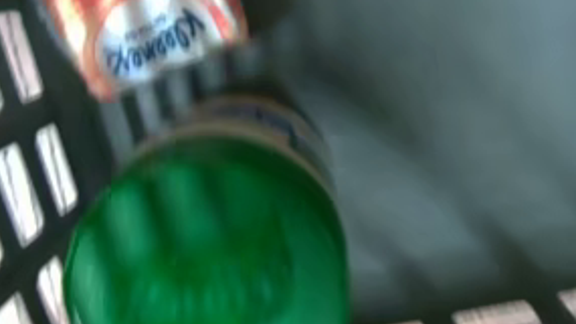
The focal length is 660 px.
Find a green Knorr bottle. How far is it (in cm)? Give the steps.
Location: (209, 278)
Edge pixels: (64, 295), (343, 234)
Span in pixels = √((343 - 64)² + (295 - 234)²) = 286 px
Actual span ≈ 6.3 cm
Depth = focal length · actual span / span in pixels = 660 · 6.3 / 286 = 14.5 cm
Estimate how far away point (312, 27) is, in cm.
21.2
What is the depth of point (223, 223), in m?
0.143
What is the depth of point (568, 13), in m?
0.211
